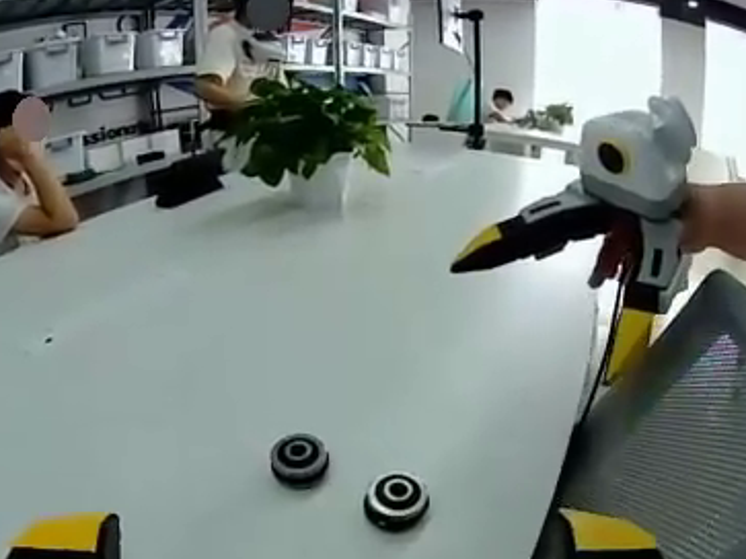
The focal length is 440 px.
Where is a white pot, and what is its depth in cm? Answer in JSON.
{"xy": [321, 192], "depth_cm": 92.3}
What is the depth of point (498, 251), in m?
0.311
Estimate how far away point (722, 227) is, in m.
0.244
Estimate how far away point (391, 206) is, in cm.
95.3
